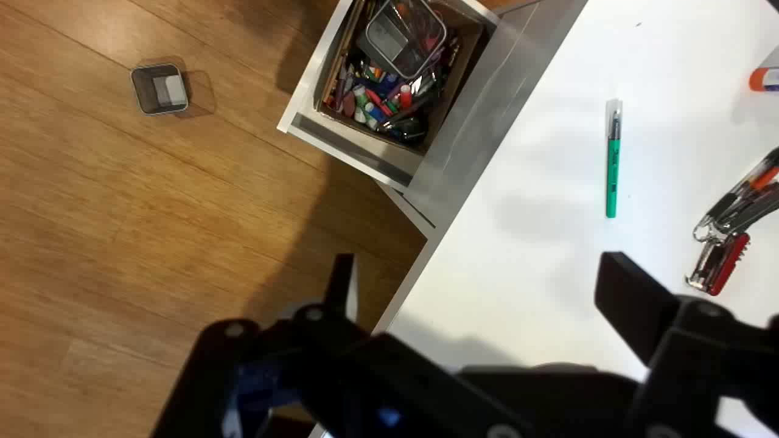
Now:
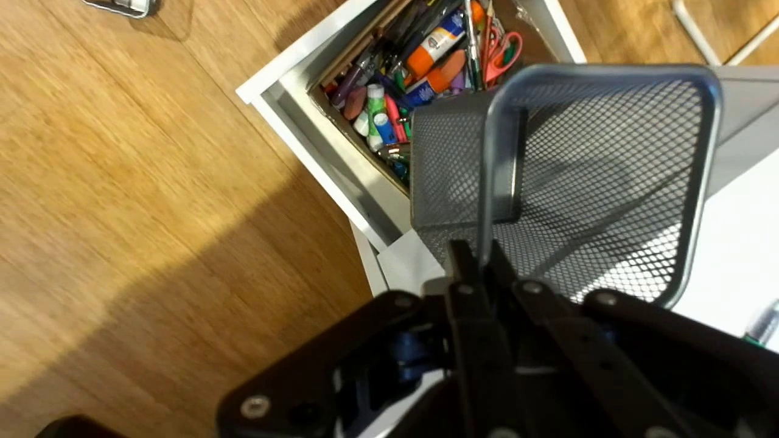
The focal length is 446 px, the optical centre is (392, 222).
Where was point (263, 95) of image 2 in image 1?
[292, 123]
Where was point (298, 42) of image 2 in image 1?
[301, 81]
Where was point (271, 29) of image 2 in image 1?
[269, 76]
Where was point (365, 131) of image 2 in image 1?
[363, 119]
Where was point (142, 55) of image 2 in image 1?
[192, 134]
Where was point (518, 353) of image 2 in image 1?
on the gripper
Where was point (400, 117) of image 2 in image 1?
[382, 99]
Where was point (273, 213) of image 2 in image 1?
[325, 210]
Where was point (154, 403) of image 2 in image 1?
hidden
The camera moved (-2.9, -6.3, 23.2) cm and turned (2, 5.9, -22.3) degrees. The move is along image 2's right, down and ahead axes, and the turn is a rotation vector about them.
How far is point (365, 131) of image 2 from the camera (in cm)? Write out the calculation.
Match in image 1: (363, 119)
Lens distortion: small
Without the rotation = (363, 119) rotated by (-2, -5.9, 22.3) degrees = (356, 122)
Parallax in x = 356 - 365 = -9 px, too small to triangulate
Estimated depth ~ 55.1 cm
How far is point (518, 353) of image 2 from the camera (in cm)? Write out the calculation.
Match in image 1: it moves with the camera, so can't triangulate
Estimated depth ~ 12.2 cm
